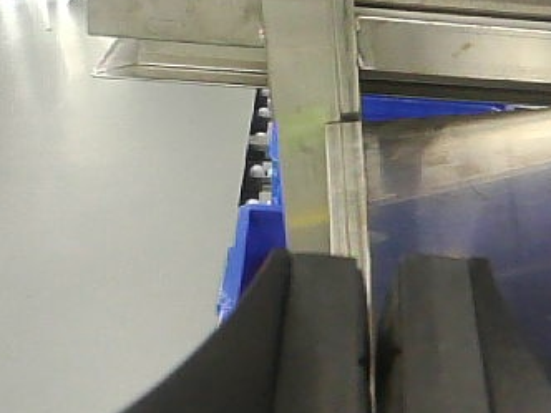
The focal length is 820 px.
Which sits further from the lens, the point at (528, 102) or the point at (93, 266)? the point at (93, 266)
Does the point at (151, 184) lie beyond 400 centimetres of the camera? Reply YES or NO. NO
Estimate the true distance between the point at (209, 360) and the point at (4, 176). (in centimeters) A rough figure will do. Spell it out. two hundred twenty-two centimetres
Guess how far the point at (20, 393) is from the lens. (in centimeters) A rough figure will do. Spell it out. one hundred forty centimetres
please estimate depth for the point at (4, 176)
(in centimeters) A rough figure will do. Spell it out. two hundred twenty centimetres
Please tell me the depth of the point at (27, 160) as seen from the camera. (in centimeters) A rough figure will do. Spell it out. two hundred twenty-nine centimetres
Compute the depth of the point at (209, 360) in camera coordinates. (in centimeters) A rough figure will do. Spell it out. nine centimetres
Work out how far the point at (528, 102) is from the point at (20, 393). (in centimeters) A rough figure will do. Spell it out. one hundred six centimetres
